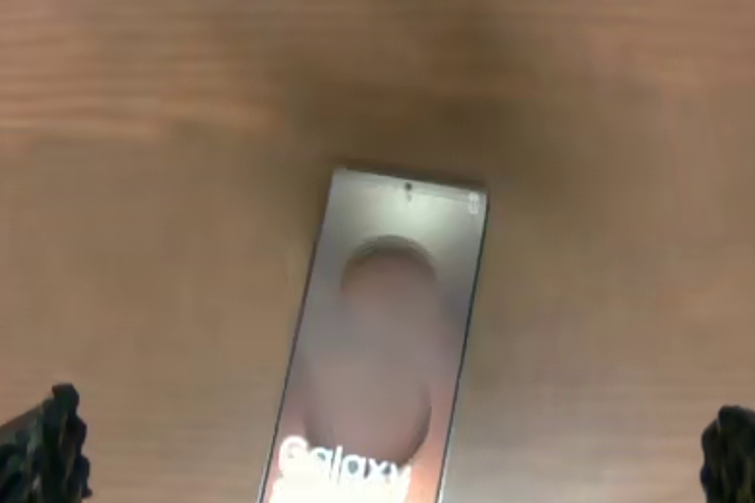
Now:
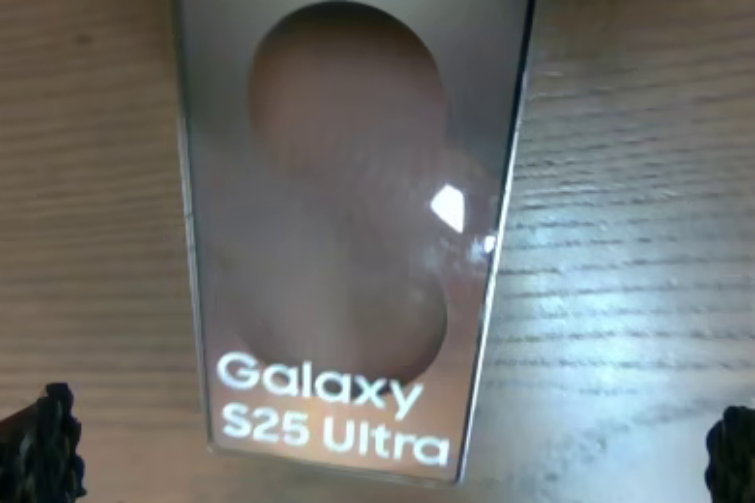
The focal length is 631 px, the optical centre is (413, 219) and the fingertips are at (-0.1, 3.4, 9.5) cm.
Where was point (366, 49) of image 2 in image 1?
[404, 268]
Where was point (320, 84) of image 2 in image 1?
[379, 278]
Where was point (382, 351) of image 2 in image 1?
[388, 441]
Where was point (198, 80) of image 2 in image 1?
[319, 263]
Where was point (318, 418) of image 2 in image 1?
[339, 492]
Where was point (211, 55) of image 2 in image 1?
[329, 251]
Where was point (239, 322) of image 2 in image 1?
[303, 414]
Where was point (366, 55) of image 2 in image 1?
[404, 271]
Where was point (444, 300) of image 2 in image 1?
[430, 406]
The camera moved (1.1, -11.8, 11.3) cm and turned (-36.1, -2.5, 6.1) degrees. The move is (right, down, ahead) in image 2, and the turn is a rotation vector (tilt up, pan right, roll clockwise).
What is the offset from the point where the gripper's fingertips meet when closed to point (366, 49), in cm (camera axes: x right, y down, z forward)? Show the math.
Same point in image 1: (404, 268)
Lens distortion: small
Corrected for the turn = (404, 268) rotated by (36.1, 2.5, -6.1) degrees = (415, -170)
Disparity in y = -170 − 49 = -219 px
Pixels from centre = -170 − 219 = -389 px
Depth = (focal length × move down − pixels from centre × move ahead) ÷ disparity = (631 × (-11.8) − (-389) × 11.3) ÷ (-219) = (-7445.8 − (-4395.7)) ÷ (-219) = -3050.1 ÷ (-219) = 13.9 cm
Right of the camera = (x − centre x) × depth ÷ focal length = (366 − 413) × 13.9 ÷ 631 = -1.0 cm
Down from the camera = (y − centre y) × depth ÷ focal length = (49 − 219) × 13.9 ÷ 631 = -3.7 cm
From the fingertips = (right, down, depth) − fingertips = (-1.0, -3.7, 13.9) − (-0.1, 3.4, 9.5) = (-0.9, -7.1, 4.4) cm
Is that point where the fingertips would close? no
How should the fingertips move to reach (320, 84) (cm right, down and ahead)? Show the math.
Same point in image 1: (379, 278)
Lens distortion: small
Corrected for the turn = (379, 278) rotated by (36.1, 2.5, -6.1) degrees = (388, -153)
Disparity in y = -153 − 84 = -237 px
Pixels from centre = -153 − 219 = -372 px
Depth = (focal length × move down − pixels from centre × move ahead) ÷ disparity = (631 × (-11.8) − (-372) × 11.3) ÷ (-237) = (-7445.8 − (-4203.6)) ÷ (-237) = -3242.2 ÷ (-237) = 13.7 cm
Right of the camera = (x − centre x) × depth ÷ focal length = (320 − 413) × 13.7 ÷ 631 = -2.0 cm
Down from the camera = (y − centre y) × depth ÷ focal length = (84 − 219) × 13.7 ÷ 631 = -2.9 cm
From the fingertips = (right, down, depth) − fingertips = (-2.0, -2.9, 13.7) − (-0.1, 3.4, 9.5) = (-1.9, -6.3, 4.2) cm
Is that point where the fingertips would close? no
